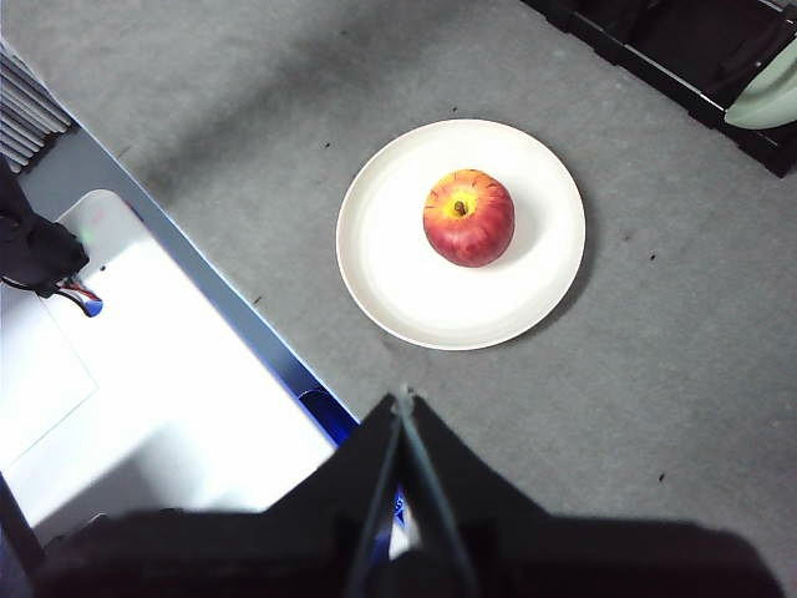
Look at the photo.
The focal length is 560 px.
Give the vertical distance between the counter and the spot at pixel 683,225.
0.0 inches

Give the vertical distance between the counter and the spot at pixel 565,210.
0.7 inches

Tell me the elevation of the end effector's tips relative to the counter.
12.1 inches

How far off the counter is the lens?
17.4 inches

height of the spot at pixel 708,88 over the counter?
1.0 inches

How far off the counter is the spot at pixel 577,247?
0.8 inches

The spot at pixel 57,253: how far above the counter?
1.6 inches

